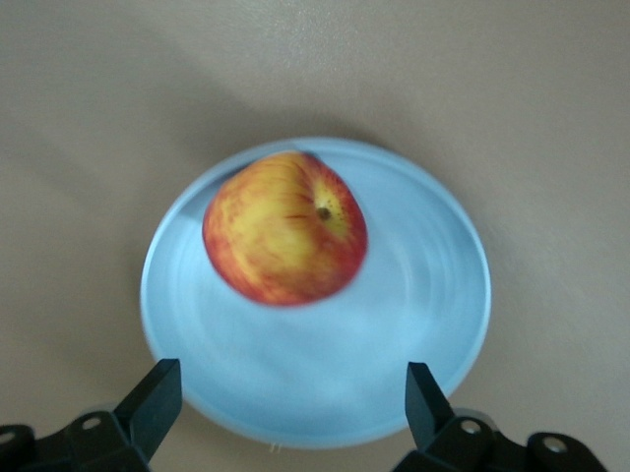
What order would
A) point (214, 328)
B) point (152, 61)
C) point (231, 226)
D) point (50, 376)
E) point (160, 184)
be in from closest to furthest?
point (231, 226)
point (152, 61)
point (160, 184)
point (214, 328)
point (50, 376)

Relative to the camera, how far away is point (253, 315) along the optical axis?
0.808 feet

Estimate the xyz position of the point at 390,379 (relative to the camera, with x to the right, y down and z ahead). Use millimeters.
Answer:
(50, 96, 262)

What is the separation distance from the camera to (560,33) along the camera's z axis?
19.7 centimetres

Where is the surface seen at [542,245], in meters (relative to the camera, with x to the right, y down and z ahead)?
(0.141, 0.003, 0.238)

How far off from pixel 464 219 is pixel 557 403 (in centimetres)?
18.2

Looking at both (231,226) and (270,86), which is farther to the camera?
(270,86)

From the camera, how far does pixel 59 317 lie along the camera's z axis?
0.255m

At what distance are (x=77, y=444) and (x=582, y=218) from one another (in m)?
0.270

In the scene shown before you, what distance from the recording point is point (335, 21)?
0.636 feet

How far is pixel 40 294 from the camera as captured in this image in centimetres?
24.8

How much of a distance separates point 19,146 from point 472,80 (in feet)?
0.838

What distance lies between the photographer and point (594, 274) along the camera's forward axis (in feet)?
0.807

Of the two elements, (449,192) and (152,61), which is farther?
(449,192)

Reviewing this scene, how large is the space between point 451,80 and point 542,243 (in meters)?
0.117

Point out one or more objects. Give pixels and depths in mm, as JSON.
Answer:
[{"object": "blue plate", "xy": [413, 325], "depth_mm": 250}, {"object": "apple", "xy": [285, 227], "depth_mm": 148}]

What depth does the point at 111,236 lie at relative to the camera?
9.23 inches

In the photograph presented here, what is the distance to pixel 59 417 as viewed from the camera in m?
0.286
